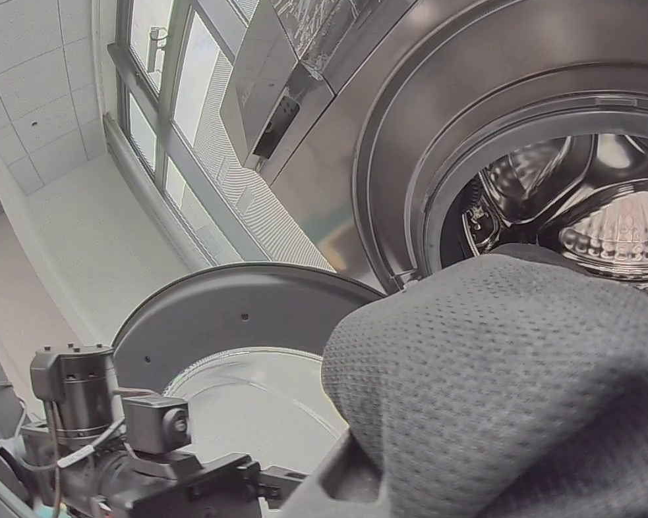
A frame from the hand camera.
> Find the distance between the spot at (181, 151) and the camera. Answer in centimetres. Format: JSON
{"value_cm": 273.2}
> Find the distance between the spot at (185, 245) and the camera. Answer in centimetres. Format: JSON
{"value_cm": 361.6}
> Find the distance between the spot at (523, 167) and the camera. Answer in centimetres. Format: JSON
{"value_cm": 46.6}
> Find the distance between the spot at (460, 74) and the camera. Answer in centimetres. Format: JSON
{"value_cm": 18.0}
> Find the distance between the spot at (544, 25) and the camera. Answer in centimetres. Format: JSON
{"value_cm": 12.4}
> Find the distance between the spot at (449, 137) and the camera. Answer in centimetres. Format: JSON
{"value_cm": 21.9}
